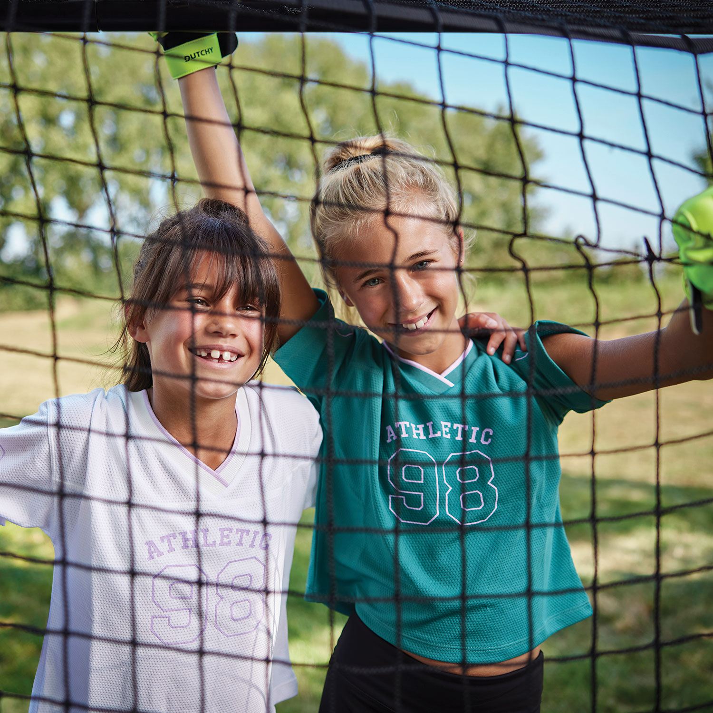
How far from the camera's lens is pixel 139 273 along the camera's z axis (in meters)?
1.01

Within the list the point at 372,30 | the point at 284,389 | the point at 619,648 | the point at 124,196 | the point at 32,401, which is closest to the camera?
the point at 372,30

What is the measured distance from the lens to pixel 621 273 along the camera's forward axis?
6582mm

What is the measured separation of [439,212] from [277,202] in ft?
22.0

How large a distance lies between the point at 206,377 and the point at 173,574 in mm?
280

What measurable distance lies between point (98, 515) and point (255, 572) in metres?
0.23

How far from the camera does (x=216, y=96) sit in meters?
0.97

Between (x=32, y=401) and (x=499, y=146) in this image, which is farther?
(x=499, y=146)

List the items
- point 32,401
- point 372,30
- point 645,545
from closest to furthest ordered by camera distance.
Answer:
1. point 372,30
2. point 645,545
3. point 32,401

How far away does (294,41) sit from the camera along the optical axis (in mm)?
10383

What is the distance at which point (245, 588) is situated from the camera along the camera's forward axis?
0.90 meters

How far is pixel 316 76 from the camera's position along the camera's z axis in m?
10.9

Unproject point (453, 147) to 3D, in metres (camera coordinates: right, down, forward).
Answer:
(0.13, -0.29, 0.88)

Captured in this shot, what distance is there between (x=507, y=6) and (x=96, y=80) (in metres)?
9.21

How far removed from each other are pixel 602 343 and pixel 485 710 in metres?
0.54

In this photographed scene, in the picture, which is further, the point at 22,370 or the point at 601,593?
the point at 22,370

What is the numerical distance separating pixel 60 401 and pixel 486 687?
71 cm

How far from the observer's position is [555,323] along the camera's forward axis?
95 centimetres

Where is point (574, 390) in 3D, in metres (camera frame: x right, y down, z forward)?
(0.30, 0.05, 0.87)

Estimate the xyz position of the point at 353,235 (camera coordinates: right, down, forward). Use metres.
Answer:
(0.00, -0.18, 0.94)

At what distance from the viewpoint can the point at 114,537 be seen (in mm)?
878

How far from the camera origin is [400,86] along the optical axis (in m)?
10.5

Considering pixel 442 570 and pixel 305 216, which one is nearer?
pixel 442 570
